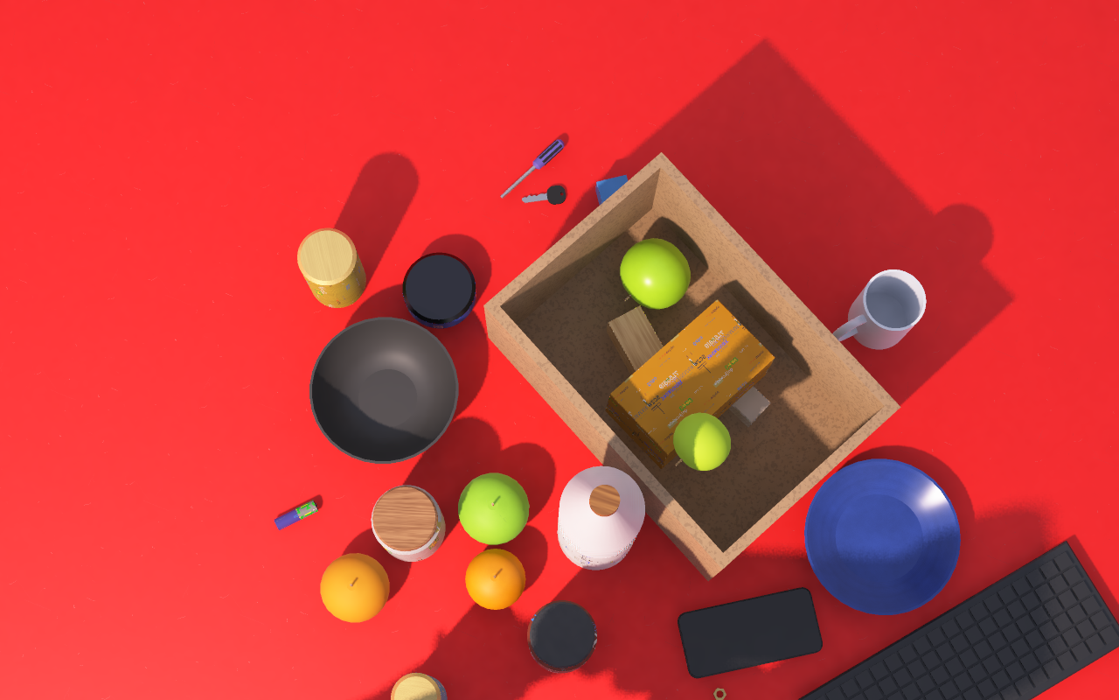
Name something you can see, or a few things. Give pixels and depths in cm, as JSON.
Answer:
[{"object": "key", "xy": [548, 196], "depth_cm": 216.4}, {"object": "jar", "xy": [408, 523], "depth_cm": 197.2}]

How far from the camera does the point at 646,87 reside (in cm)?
219.6

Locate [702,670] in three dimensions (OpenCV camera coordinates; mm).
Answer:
(161, 361, 2052)

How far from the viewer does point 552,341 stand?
2.13 m

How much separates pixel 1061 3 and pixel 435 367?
88.3 cm

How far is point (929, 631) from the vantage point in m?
2.06

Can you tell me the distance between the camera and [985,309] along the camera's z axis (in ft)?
7.04

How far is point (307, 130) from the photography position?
2.18 metres

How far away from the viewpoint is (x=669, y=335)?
83.97 inches

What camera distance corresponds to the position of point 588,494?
5.951ft

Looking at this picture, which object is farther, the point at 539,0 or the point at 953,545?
the point at 539,0

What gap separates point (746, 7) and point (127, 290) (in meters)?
0.82

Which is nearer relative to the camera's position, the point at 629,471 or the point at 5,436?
the point at 629,471

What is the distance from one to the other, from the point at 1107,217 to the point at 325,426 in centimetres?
95.5

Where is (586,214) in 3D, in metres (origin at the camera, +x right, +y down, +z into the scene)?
(0.032, -0.160, 2.164)

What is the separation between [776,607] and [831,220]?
464 millimetres

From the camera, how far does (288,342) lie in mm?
2130
